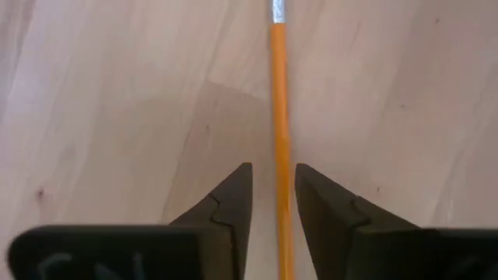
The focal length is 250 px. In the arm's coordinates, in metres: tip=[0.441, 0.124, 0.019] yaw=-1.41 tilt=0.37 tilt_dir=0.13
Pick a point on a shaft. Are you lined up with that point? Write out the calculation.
Shaft: at (279, 117)
Where the gripper would land: (267, 175)
Offset right in the image ≈ 0.006 m
Offset up in the image ≈ 0.030 m
Image right, in the arm's axes = (cos(yaw), sin(yaw)) = (cos(-1.41), sin(-1.41)) = (0.160, -0.987)
Image up, in the arm's axes = (-sin(yaw), cos(yaw)) = (0.987, 0.160)
Move = offset right × image right + offset up × image up = 0.006 × (0.160, -0.987) + 0.030 × (0.987, 0.160) = (0.031, -0.001) m
Goal = tip + move = (0.441, 0.124) + (0.031, -0.001) = (0.472, 0.123) m
Distance to move = √(0.031² + (-0.001)²) = 0.031 m
Lined up (within 0.02 m)? 0.031 ≥ 0.02, so no
